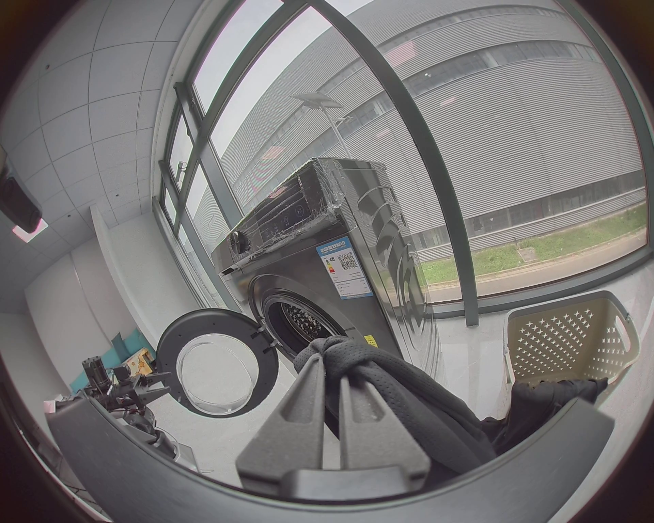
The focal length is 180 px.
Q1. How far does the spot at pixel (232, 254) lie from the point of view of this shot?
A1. About 18.5 inches.

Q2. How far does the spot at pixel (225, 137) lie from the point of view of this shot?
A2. About 47.0 inches.

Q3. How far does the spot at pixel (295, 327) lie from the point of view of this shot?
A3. About 26.0 inches.

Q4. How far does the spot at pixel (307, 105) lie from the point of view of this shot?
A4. About 30.5 inches.

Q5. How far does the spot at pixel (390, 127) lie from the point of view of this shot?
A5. About 25.1 inches.

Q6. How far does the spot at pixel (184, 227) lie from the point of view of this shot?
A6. About 91.7 inches.

